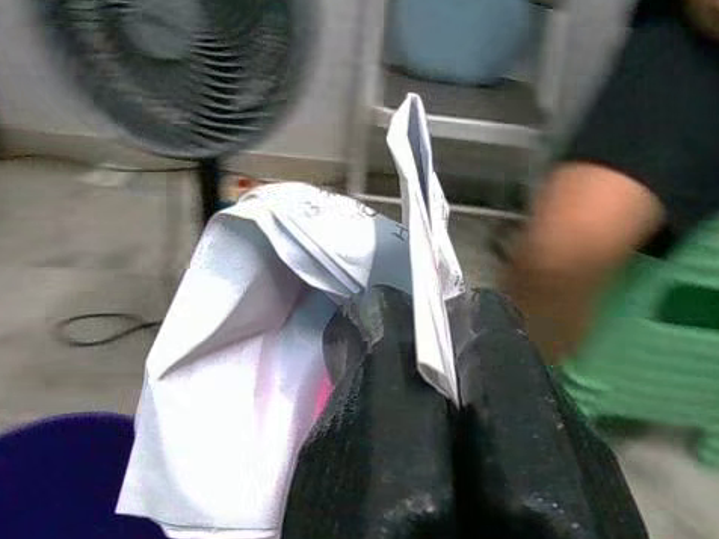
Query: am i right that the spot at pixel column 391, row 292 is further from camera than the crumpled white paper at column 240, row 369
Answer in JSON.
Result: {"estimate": false}
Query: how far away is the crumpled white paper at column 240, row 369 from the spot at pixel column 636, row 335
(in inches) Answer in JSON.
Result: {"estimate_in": 33.3}
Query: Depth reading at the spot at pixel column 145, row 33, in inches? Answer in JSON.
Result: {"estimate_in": 22.0}
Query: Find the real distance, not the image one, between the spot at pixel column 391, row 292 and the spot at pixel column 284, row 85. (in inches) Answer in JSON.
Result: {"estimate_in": 20.6}
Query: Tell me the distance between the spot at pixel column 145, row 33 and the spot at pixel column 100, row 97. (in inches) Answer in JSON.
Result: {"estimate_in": 3.2}
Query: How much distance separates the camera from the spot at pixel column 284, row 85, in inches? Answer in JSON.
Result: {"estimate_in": 22.8}
